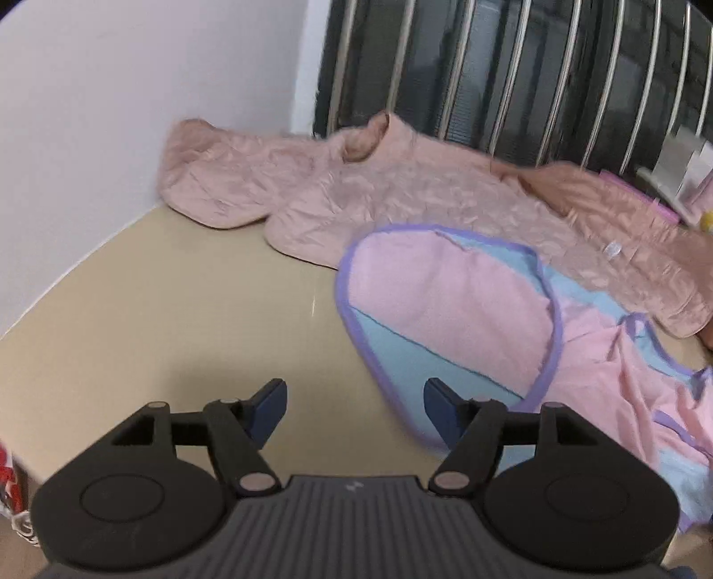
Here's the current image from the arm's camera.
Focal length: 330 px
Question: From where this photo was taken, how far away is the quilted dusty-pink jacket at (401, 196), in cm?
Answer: 45.7 centimeters

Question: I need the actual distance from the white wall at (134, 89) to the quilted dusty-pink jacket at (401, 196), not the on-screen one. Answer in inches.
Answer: 15.1 inches

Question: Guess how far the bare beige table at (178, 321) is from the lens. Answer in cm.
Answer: 22.5 centimeters

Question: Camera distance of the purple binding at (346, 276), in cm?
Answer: 29.4 centimeters

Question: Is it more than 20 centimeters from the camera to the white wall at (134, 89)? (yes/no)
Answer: yes

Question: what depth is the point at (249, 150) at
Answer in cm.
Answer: 51.5 centimeters

